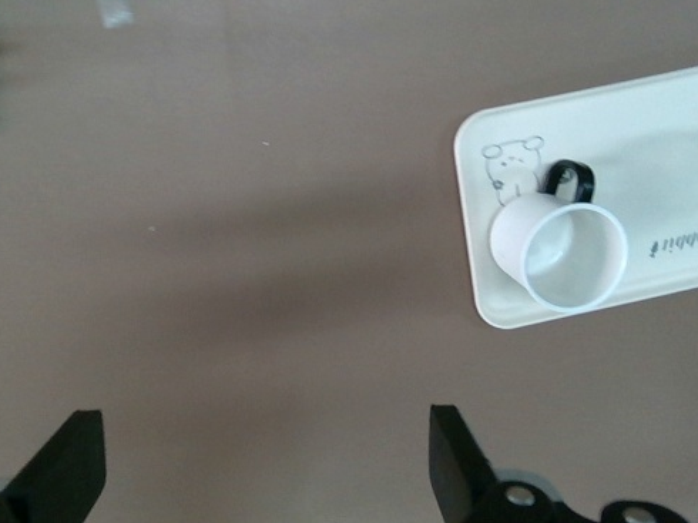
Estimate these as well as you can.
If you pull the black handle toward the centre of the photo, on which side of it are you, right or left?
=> left
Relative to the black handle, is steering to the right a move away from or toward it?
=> toward
